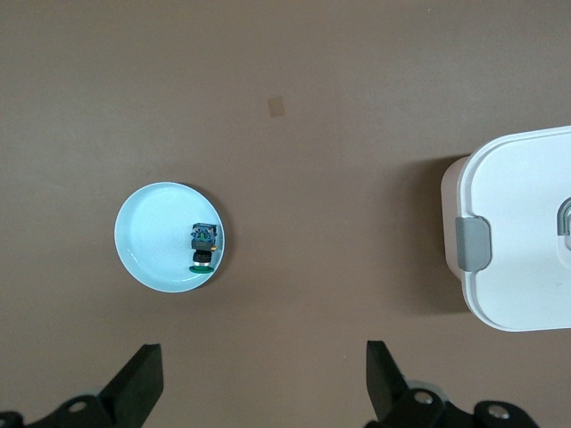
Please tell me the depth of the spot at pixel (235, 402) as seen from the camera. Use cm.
62.0 cm
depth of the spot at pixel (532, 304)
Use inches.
16.0 in
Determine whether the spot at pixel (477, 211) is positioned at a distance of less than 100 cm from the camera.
yep
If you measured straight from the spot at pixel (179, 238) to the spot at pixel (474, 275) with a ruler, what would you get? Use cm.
43.8 cm
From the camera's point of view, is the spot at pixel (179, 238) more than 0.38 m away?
yep
